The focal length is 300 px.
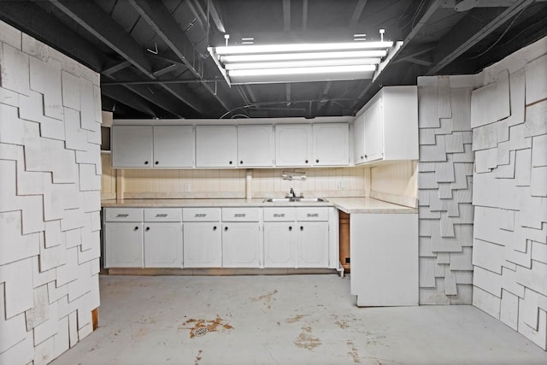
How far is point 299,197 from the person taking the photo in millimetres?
4332

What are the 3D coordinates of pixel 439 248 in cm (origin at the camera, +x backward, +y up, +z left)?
(-280, -62, -156)

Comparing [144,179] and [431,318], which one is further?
[144,179]

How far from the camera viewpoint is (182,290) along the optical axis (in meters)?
3.30

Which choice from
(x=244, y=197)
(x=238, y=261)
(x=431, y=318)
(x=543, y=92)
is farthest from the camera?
(x=244, y=197)

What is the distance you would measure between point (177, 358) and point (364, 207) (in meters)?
2.05

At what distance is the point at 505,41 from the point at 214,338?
335 cm

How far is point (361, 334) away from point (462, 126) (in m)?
2.06

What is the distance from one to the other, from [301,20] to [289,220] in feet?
7.38

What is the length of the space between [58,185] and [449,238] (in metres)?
3.25

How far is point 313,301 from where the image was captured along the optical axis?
9.66ft

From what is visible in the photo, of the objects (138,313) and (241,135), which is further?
(241,135)

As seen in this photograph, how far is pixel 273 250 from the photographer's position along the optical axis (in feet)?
12.2

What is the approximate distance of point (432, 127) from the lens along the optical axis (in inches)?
110

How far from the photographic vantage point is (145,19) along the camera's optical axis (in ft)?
6.13

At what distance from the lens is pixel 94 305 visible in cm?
244

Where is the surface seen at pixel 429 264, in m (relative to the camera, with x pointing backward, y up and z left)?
(-2.81, -0.77, -1.46)

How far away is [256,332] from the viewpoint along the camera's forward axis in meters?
2.37

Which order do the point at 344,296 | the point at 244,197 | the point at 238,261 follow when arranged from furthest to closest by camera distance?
the point at 244,197
the point at 238,261
the point at 344,296

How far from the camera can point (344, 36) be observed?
1934mm

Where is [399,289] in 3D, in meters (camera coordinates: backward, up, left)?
(-2.80, -1.00, -1.18)

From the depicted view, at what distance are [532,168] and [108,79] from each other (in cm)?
373
